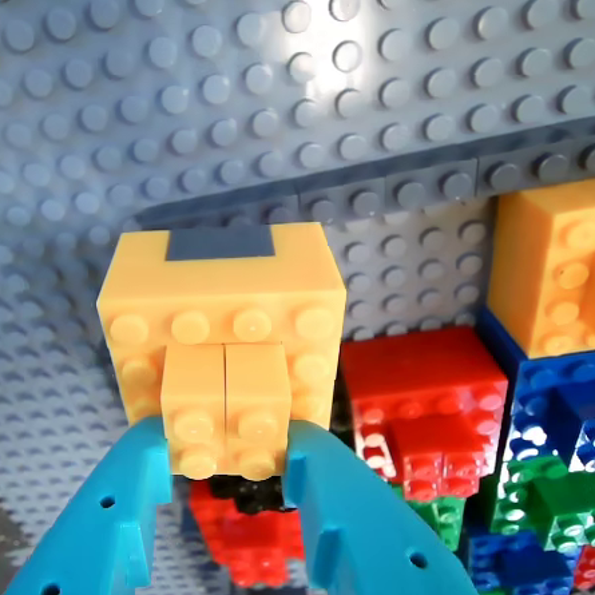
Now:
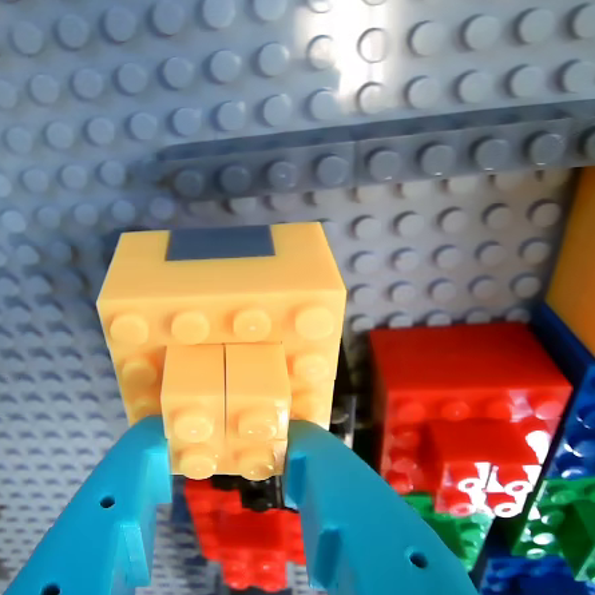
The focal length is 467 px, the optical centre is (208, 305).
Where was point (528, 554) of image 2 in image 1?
[504, 530]
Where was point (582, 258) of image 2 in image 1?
[505, 269]
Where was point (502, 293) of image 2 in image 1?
[447, 302]
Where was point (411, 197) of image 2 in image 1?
[354, 230]
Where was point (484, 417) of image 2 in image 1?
[437, 413]
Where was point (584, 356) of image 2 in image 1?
[517, 352]
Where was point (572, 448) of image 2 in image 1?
[521, 433]
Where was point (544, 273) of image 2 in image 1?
[481, 281]
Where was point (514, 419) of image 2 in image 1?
[463, 412]
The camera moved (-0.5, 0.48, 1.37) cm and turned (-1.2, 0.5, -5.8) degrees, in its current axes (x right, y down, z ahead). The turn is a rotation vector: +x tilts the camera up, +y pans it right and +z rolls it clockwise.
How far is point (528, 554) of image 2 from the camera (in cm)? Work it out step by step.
In image 1: (504, 530)
Lens distortion: small
With the camera's turn undone = (504, 530) rotated by (1.2, -0.5, 5.8) degrees = (472, 545)
Parallax in x = 472 - 528 = -56 px
Pixels from centre = 472 - 208 = 264 px
Depth = (focal length * move right - pixels from centre * move ahead) / parallax = (467 * (-0.5) - 264 * 1.37) / (-56) = (-233.5 - 361.68) / (-56) = -595.18 / (-56) = 10.6 cm
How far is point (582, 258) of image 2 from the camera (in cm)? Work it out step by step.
In image 1: (505, 269)
Lens distortion: small
With the camera's turn undone = (505, 269) rotated by (1.2, -0.5, 5.8) degrees = (502, 289)
Parallax in x = 502 - 582 = -80 px
Pixels from centre = 502 - 208 = 294 px
Depth = (focal length * move right - pixels from centre * move ahead) / parallax = (467 * (-0.5) - 294 * 1.37) / (-80) = (-233.5 - 402.78) / (-80) = -636.28 / (-80) = 8.0 cm
